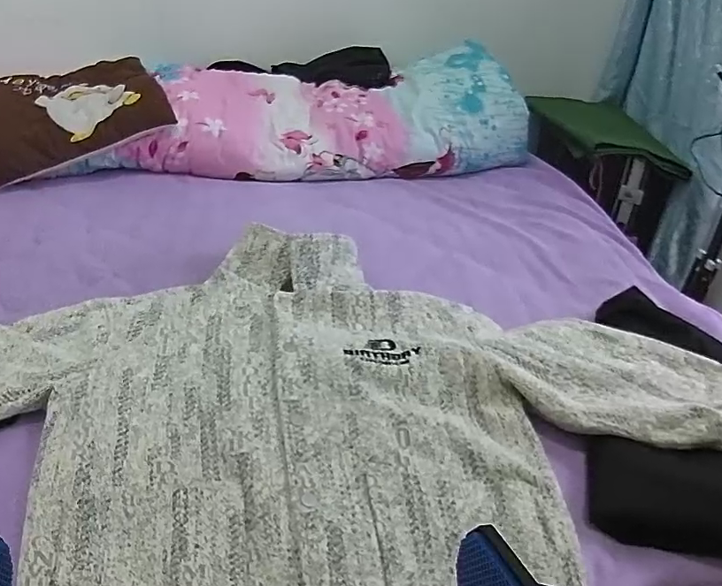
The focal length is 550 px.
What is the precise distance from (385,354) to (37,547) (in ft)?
1.45

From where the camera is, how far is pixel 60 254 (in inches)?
32.67

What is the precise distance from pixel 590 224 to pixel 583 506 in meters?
0.74

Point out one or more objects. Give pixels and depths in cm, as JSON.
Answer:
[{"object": "grey-and-white knit jacket", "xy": [257, 452], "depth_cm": 52.3}, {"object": "rolled floral quilt", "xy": [203, 119], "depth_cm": 112.3}, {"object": "purple bed", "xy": [95, 228], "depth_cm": 91.9}]

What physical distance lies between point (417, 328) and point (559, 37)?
131.9 cm

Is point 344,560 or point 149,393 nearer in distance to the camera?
point 344,560

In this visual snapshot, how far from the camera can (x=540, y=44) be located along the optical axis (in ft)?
5.01

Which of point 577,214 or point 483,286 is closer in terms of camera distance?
point 483,286

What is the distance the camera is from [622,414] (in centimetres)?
59.6

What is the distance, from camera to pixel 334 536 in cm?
45.8

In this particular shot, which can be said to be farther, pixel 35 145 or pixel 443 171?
pixel 443 171

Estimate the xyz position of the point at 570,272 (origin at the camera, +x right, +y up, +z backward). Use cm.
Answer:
(39.3, 5.0, -96.8)

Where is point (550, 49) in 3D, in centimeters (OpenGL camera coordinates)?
(63.3, 78.0, -153.8)

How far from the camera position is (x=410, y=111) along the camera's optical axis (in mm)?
1257

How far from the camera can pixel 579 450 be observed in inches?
23.89

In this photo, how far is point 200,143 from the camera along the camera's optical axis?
3.652 feet

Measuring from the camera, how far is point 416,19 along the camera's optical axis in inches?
56.85

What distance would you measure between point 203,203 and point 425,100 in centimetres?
60.2
